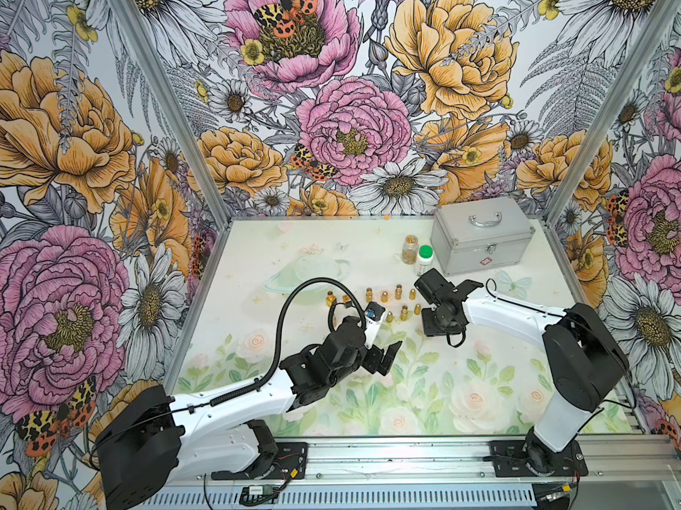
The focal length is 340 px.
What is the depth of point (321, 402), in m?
0.837
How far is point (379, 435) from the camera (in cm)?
78.8
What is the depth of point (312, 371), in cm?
61.1
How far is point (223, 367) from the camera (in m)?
0.895
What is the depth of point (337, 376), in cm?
63.1
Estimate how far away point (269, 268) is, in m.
1.104
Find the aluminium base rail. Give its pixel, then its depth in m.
(352, 476), 0.739 m
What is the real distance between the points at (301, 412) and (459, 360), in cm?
42.0
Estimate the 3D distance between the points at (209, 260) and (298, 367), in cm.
74.9
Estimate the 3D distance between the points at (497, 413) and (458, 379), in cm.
11.5
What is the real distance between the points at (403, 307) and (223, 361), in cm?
50.0
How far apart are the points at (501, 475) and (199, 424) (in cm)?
63.0
